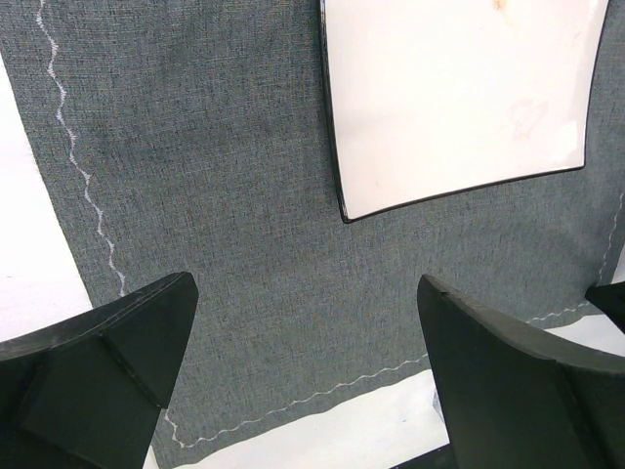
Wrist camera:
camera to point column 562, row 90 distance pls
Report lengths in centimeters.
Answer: 28.0cm
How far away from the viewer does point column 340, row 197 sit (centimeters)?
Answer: 24.0cm
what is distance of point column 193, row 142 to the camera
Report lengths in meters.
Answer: 0.216m
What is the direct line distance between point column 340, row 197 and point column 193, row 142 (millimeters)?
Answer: 93mm
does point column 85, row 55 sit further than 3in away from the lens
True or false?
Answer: true
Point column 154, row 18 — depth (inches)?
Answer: 7.3in
